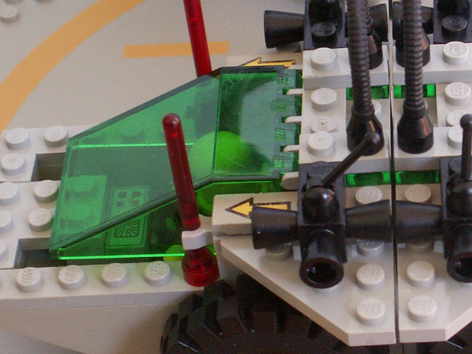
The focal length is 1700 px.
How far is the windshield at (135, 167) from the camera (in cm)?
32.4
